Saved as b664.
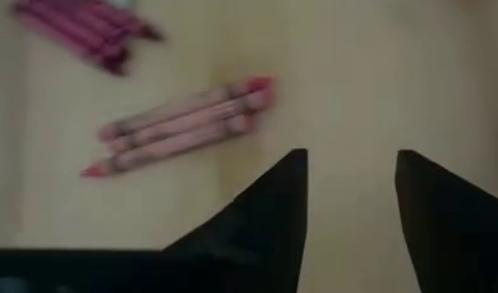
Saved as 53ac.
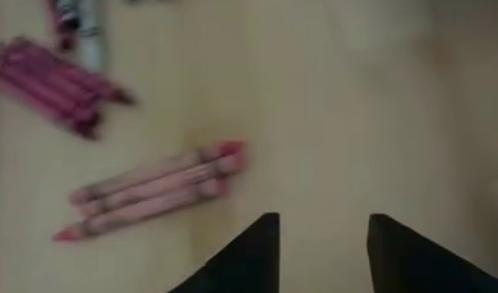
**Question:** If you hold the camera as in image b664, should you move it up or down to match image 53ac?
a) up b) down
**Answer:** a

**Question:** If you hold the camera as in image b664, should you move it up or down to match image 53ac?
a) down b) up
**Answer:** b

